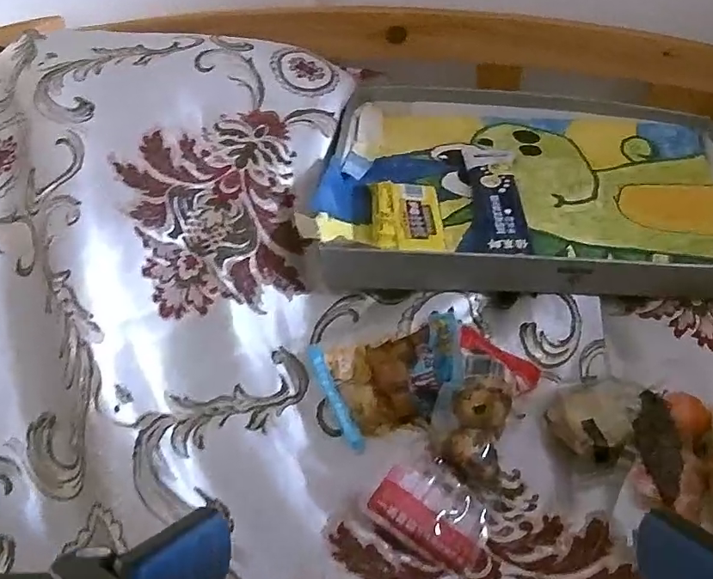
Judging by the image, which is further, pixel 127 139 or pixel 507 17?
pixel 507 17

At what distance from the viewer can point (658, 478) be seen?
0.300 meters

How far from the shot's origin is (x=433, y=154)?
0.559 meters

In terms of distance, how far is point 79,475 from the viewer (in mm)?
289

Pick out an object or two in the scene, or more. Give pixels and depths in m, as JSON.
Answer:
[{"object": "grey tray", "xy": [550, 277], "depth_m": 0.410}]

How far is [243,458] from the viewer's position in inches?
12.87

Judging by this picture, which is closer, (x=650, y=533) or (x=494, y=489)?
(x=650, y=533)

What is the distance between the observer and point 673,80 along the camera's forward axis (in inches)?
23.86

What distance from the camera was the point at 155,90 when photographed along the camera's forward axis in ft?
1.559

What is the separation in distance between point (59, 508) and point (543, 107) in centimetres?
53.0

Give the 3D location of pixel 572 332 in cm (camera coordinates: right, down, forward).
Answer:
(14.2, 2.7, 40.2)

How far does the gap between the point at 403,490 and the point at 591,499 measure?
11.2cm

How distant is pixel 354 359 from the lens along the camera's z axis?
0.391m

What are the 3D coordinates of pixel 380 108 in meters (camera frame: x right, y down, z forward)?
(0.020, -0.176, 0.604)

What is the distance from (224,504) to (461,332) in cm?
17.5

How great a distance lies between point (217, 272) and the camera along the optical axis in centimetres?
41.3

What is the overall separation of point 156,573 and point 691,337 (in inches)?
15.66

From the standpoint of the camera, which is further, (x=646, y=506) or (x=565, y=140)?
(x=565, y=140)
